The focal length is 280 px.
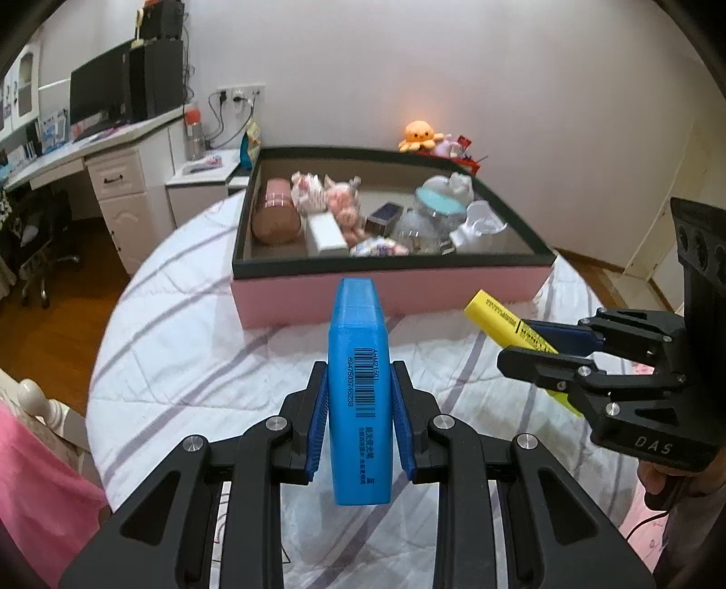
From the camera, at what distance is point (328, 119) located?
1133mm

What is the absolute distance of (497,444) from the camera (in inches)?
2.75

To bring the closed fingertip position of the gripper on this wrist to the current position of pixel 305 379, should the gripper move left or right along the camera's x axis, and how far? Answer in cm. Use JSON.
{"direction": "left", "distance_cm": 3.1}

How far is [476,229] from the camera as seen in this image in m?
0.25

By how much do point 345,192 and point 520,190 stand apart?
166.4 centimetres

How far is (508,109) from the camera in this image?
106.9 centimetres

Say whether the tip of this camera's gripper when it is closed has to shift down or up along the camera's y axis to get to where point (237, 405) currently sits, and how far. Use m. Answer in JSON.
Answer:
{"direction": "down", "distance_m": 0.029}

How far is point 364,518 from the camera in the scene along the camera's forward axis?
4.38 inches

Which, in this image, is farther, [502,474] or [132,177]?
[132,177]

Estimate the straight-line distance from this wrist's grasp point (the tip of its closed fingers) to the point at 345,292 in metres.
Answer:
0.04

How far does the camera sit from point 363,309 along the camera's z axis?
4.86 inches

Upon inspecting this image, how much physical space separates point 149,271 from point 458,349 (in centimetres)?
27.8

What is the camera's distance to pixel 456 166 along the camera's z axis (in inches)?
13.96

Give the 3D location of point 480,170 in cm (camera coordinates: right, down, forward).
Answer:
(69.5, -71.8, 134.5)

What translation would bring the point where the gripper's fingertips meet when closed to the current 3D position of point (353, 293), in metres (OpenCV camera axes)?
(-0.001, -0.037, 0.000)

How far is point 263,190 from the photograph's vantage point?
0.24m

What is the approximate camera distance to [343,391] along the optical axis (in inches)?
4.10

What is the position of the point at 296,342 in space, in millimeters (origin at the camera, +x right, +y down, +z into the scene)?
(-40, 30, 185)

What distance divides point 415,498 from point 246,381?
121 millimetres

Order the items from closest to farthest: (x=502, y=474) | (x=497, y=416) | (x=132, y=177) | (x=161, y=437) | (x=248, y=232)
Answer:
(x=502, y=474)
(x=161, y=437)
(x=497, y=416)
(x=248, y=232)
(x=132, y=177)

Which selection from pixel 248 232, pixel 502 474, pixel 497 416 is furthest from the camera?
pixel 248 232

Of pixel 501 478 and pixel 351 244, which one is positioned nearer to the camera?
pixel 501 478

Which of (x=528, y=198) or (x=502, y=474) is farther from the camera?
(x=528, y=198)

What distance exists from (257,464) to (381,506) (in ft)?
0.31

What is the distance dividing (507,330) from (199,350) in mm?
189

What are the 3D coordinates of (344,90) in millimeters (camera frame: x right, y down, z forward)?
(-56, -955, 1028)
